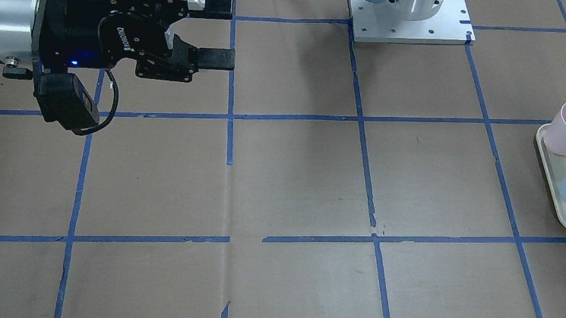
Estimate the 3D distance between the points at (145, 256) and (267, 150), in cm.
27.6
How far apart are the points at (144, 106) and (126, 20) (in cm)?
51.8
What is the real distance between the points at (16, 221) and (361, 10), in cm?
76.6
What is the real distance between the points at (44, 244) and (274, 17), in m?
0.623
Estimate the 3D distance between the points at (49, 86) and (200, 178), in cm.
47.8
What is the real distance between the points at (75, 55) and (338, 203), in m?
0.534
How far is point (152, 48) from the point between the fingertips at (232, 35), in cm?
7.9
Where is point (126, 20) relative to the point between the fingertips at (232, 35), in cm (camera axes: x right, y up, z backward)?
-9.1, 0.4, 3.9
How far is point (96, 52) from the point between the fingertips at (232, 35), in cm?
12.7
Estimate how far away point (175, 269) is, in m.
0.827
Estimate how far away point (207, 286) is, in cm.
81.3
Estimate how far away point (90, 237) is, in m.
0.842
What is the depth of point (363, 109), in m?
0.993
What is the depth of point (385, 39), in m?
1.079
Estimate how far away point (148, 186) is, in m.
0.896
